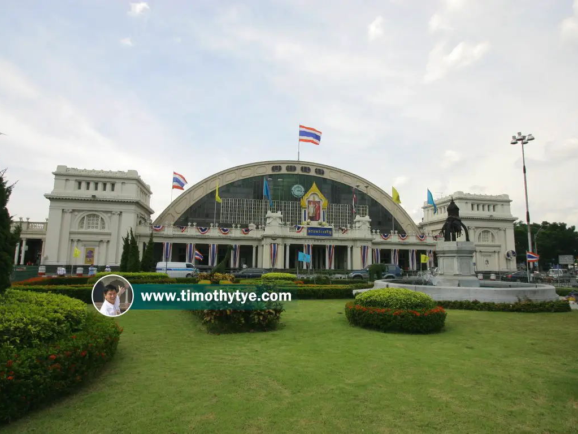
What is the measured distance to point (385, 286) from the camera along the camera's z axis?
2141 centimetres

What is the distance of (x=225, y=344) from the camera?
10.7 meters

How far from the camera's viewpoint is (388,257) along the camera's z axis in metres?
65.6

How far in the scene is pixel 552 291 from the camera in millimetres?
18827

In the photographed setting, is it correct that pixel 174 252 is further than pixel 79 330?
Yes

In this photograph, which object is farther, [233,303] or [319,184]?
[319,184]

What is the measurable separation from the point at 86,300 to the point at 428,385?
20918 millimetres

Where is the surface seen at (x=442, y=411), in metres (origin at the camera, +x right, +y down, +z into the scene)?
(2.68, 3.37, 6.13)

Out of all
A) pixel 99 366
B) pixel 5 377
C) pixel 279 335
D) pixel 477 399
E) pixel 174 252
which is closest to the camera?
pixel 5 377

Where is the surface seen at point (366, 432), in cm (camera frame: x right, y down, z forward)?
(120, 331, 543)

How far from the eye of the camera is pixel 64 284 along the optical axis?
2583 centimetres

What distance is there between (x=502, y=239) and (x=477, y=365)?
6766cm

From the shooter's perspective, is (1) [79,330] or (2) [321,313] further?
(2) [321,313]

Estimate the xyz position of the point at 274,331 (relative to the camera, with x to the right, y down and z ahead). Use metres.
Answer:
(-0.49, 4.06, 12.55)

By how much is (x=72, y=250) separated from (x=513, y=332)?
181 ft

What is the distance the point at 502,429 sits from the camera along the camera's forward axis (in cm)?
553

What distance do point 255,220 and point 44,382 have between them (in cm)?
5480

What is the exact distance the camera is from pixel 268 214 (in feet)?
175

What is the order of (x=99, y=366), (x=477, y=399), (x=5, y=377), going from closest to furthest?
1. (x=5, y=377)
2. (x=477, y=399)
3. (x=99, y=366)

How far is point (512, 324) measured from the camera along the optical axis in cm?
1400

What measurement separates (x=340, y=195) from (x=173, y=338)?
182 feet

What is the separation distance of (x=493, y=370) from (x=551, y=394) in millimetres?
1412

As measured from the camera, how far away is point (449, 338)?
38.0 ft
